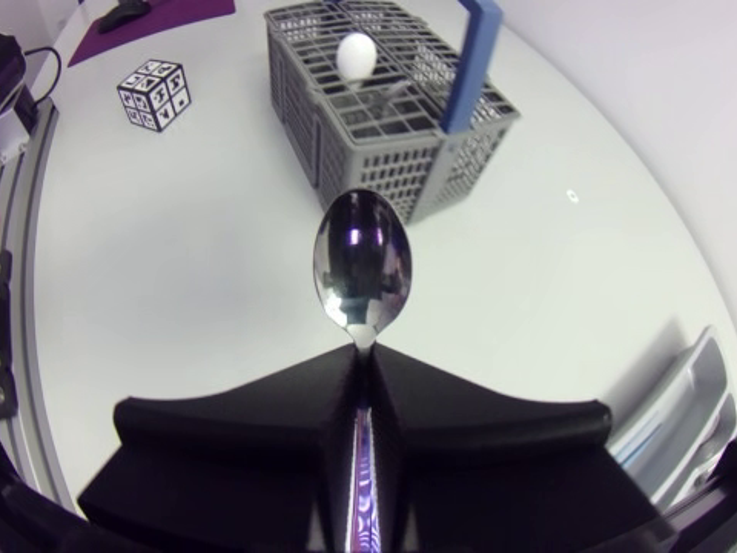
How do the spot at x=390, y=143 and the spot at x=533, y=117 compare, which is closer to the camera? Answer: spot at x=390, y=143
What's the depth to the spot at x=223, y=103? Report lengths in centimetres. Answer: 35.7
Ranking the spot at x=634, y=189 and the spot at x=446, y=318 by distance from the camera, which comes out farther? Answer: spot at x=634, y=189
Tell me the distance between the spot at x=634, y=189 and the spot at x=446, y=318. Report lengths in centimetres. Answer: 40.6
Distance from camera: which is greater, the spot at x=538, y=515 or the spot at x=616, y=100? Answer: spot at x=616, y=100
